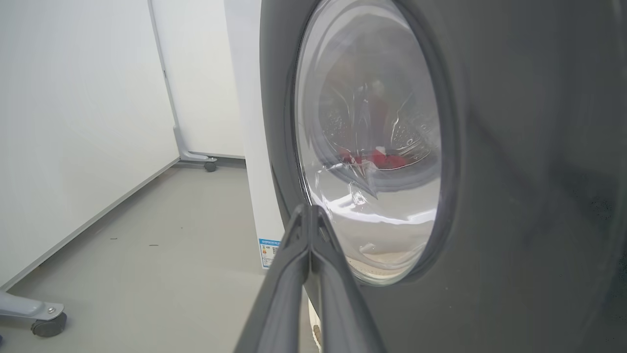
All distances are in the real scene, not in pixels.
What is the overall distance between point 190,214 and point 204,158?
39.8 centimetres

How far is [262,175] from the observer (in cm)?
50.0

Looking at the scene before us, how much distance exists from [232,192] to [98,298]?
1.853 feet

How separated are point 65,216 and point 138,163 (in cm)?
33.4

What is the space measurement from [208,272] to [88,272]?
35.1 centimetres

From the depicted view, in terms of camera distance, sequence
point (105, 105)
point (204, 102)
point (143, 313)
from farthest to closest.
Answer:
point (204, 102), point (105, 105), point (143, 313)

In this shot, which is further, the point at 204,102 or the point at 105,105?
the point at 204,102

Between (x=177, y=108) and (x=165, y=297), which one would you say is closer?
(x=165, y=297)

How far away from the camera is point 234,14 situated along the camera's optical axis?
360mm

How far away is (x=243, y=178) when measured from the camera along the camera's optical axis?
1.152 meters

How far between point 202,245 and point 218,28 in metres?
0.823

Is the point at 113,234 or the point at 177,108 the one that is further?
the point at 177,108

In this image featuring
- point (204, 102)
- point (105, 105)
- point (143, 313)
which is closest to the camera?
point (143, 313)

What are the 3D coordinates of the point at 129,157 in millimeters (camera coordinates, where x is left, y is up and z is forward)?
(714, 130, 908)

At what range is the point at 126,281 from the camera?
64.0 centimetres

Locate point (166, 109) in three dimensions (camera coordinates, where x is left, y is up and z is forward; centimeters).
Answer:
(67.8, 37.4, 108.2)

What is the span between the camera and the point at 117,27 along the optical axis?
30.25 inches

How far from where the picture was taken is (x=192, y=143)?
1.204 metres

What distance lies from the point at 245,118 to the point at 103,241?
0.727 meters

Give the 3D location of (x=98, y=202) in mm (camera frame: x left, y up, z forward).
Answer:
(733, -39, 789)

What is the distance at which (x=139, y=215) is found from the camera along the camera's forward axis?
905 millimetres

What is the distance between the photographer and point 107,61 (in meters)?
0.754

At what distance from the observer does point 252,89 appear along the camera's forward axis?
0.413 meters
